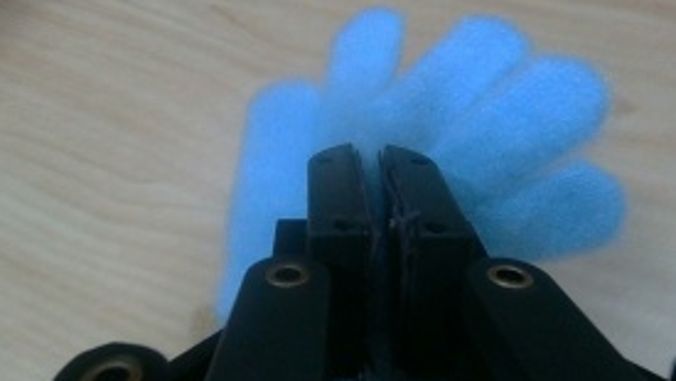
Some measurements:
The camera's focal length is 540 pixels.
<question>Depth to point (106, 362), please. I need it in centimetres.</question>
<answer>6.0cm</answer>
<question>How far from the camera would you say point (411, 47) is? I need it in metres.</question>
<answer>0.229m</answer>
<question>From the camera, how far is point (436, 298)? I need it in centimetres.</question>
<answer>8.0cm</answer>
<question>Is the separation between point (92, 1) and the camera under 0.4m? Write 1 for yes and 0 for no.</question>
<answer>1</answer>
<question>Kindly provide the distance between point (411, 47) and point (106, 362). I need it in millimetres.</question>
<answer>196mm</answer>
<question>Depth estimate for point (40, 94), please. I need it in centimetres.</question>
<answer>24.2cm</answer>
